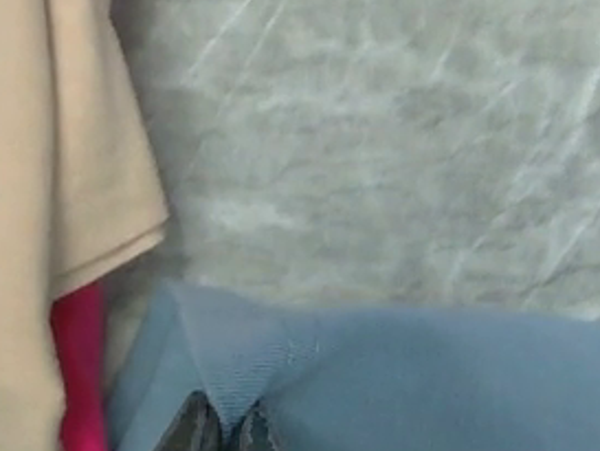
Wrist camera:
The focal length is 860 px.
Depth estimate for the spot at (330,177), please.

10.8 inches

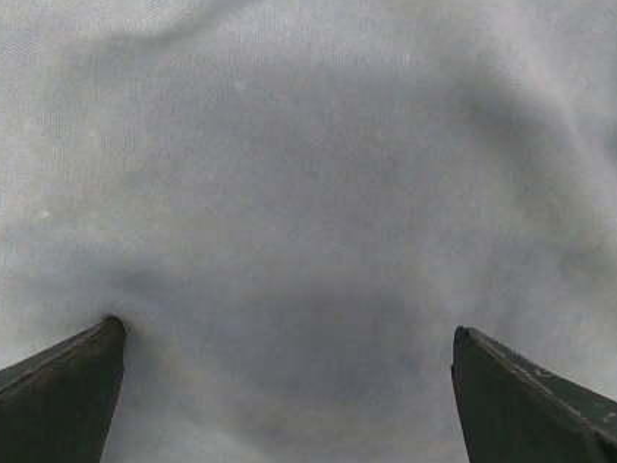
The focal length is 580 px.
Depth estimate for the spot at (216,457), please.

6.4 inches

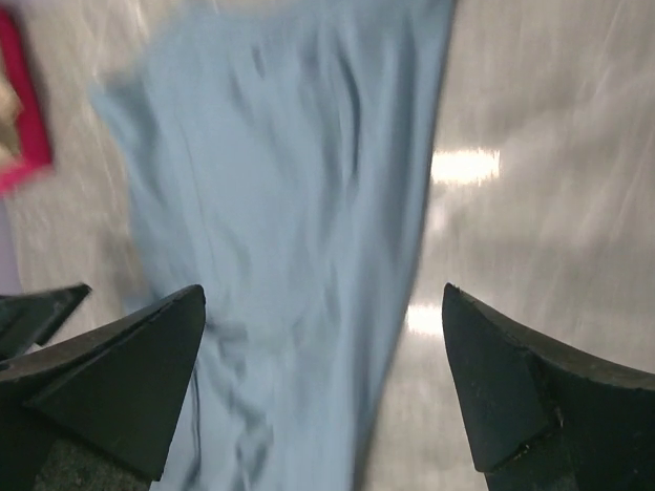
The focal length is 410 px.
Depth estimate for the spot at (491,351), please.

3.9 inches

